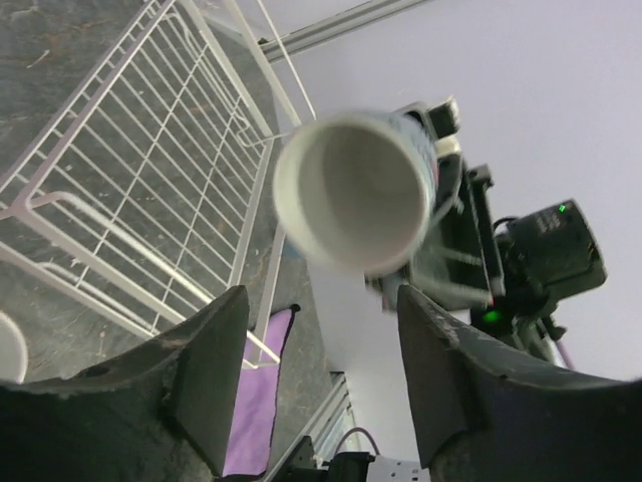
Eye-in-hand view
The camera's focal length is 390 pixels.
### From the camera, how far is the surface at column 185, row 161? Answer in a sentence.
Seen from the camera, the surface at column 185, row 161 lies at a depth of 52.5 centimetres.

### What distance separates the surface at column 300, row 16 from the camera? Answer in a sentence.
The camera is separated from the surface at column 300, row 16 by 75.1 centimetres.

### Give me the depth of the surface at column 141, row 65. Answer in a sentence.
From the viewpoint of this photo, the surface at column 141, row 65 is 47.9 centimetres away.

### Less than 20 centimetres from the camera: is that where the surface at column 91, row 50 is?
No.

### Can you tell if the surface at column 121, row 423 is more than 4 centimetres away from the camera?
Yes.

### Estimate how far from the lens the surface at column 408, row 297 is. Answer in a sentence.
In this image, the depth of the surface at column 408, row 297 is roughly 12.8 centimetres.

